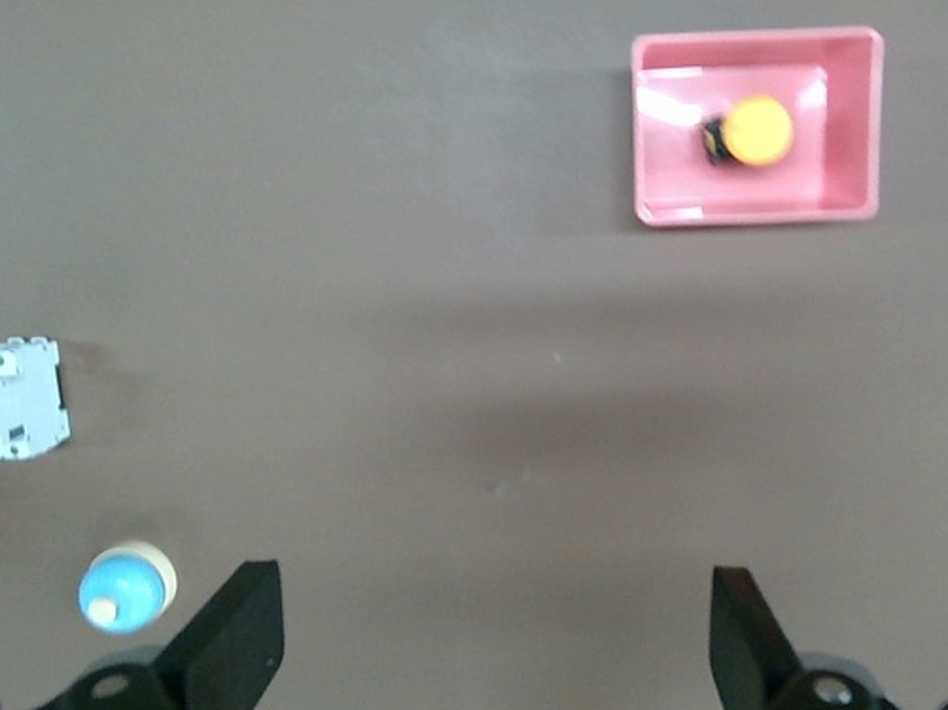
Operator: Measure how far the pink box @ (822, 71) is from the gripper's fingertips. No need to be exact.
Robot: approximately 444 mm
Operator: would 670 mm of forward travel leave the gripper short of the yellow button @ (759, 131)
(Y/N)
Robot: N
Operator: In gripper terms, how much left/right and up/down until the tool tip points at the yellow button @ (759, 131)? No need to be exact.
Robot: right: 134 mm, up: 137 mm
